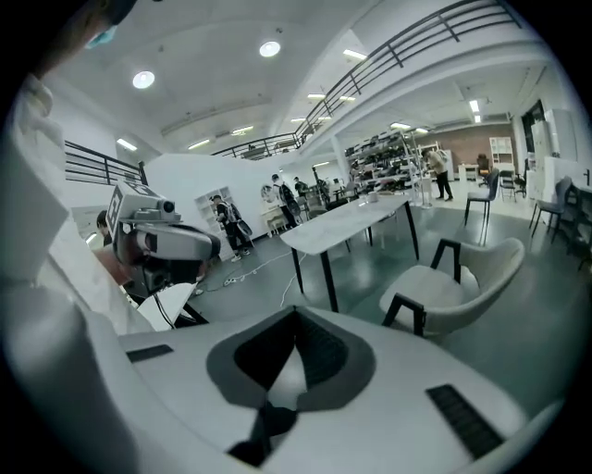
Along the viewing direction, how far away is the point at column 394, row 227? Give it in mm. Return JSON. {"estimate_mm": 2064}
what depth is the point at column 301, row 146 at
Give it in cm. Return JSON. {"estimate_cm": 482.9}
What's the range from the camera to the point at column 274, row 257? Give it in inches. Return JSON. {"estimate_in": 103.4}
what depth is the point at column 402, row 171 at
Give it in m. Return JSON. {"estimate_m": 2.513}
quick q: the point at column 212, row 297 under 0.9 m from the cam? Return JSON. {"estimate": false}
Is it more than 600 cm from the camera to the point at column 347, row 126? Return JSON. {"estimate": false}
